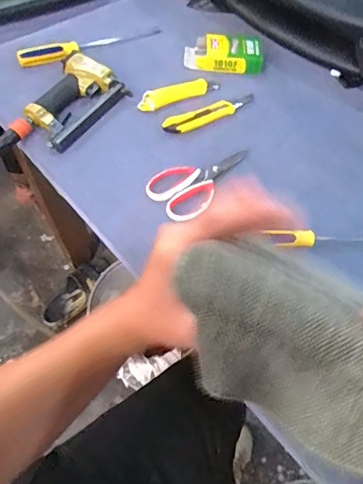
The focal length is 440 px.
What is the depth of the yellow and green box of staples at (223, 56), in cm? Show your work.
Edges: (183, 51), (263, 56)
True span parallel to the image plane ≈ 16.3 cm
Apparent span = √((263 - 183)² + (56 - 51)²) = 80 px
Distance from the camera = focal length · true span / apparent span = 440 · 16.3 / 80 = 89.7 cm
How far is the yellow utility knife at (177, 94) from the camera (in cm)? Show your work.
Edges: (138, 108), (216, 83)
True span parallel to the image plane ≈ 15.6 cm
Apparent span = √((216 - 138)² + (108 - 83)²) = 82 px
Distance from the camera = focal length · true span / apparent span = 440 · 15.6 / 82 = 83.7 cm
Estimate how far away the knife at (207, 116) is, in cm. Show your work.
Edges: (161, 128), (253, 99)
True span parallel to the image plane ≈ 17.8 cm
Apparent span = √((253 - 161)² + (128 - 99)²) = 96 px
Distance from the camera = focal length · true span / apparent span = 440 · 17.8 / 96 = 81.6 cm
